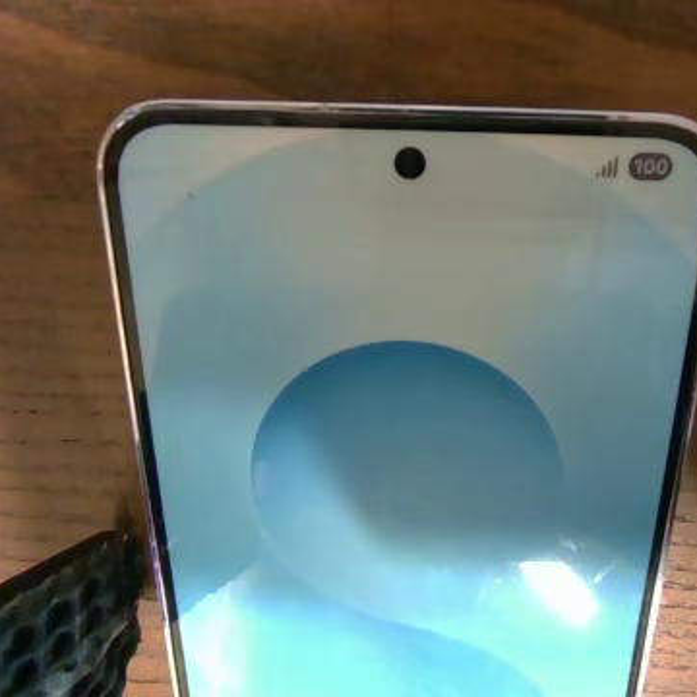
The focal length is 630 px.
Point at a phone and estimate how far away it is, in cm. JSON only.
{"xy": [417, 273], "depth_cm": 7.6}
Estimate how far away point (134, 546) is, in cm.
9.5
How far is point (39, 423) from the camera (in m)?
0.088
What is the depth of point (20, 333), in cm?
8.4
